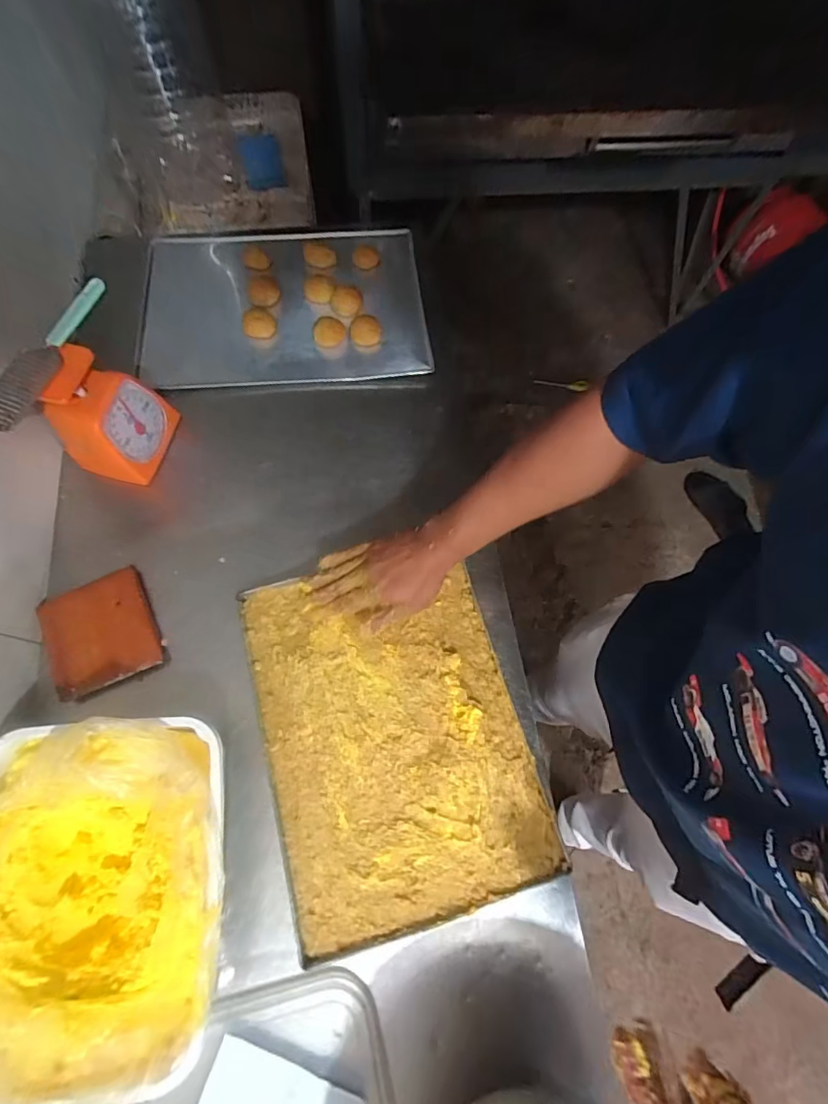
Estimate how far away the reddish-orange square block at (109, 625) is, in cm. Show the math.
Edge pixels: (46, 659), (155, 614)
Physical size ~ 15.0 cm
Apparent size = sqrt((155 - 46)**2 + (659 - 614)**2) = 118 px
Focal length ~ 480 px
Depth = focal length * physical size / apparent size = 480 * 15.0 / 118 = 61.0 cm
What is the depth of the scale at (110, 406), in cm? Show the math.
Edge pixels: (47, 386), (164, 459)
Physical size ~ 18.6 cm
Apparent size = sqrt((164 - 47)**2 + (459 - 386)**2) = 138 px
Depth = focal length * physical size / apparent size = 480 * 18.6 / 138 = 64.7 cm
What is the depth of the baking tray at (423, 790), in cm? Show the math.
Edge pixels: (291, 579), (374, 945)
Physical size ~ 44.7 cm
Apparent size = sqrt((374 - 291)**2 + (945 - 579)**2) = 375 px
Depth = focal length * physical size / apparent size = 480 * 44.7 / 375 = 57.2 cm
